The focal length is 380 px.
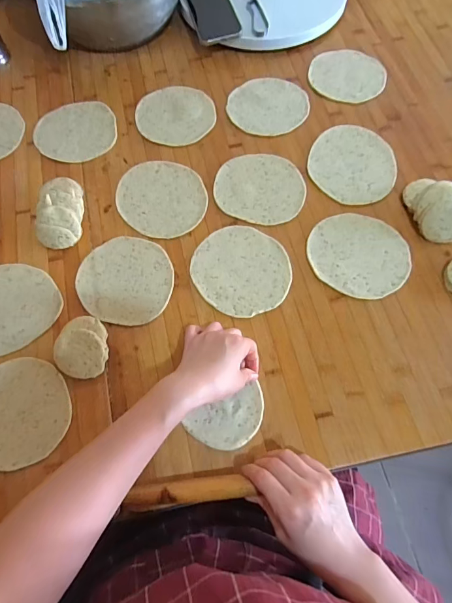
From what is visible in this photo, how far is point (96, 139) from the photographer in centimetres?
61.9

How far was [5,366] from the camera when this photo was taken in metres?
0.476

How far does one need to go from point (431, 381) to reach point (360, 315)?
4.48 inches

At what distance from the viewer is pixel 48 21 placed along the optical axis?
567mm

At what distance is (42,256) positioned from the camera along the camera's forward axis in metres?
0.538

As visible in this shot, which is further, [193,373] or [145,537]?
[145,537]

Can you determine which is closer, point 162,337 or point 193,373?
point 193,373

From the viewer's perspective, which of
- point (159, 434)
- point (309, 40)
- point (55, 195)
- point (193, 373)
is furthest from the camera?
point (309, 40)

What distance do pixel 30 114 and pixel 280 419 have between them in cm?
64.1

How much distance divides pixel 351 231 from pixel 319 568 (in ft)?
1.347

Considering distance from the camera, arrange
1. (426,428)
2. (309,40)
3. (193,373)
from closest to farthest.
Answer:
(193,373) < (426,428) < (309,40)

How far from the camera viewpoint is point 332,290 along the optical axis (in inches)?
20.67

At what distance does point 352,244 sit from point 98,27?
565mm

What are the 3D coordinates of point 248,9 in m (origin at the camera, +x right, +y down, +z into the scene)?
(0.039, -0.524, 0.687)

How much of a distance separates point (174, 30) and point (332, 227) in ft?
1.656

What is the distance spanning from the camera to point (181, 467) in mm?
439

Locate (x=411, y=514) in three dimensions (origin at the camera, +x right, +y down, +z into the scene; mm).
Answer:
(474, 549, 1017)

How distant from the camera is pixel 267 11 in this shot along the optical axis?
2.239 feet

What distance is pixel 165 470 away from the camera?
0.438 m

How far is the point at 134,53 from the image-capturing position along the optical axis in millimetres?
696

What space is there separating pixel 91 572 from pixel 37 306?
1.106ft

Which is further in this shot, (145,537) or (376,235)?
(376,235)

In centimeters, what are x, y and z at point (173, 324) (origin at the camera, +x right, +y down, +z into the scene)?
(-7.1, 3.0, 50.2)
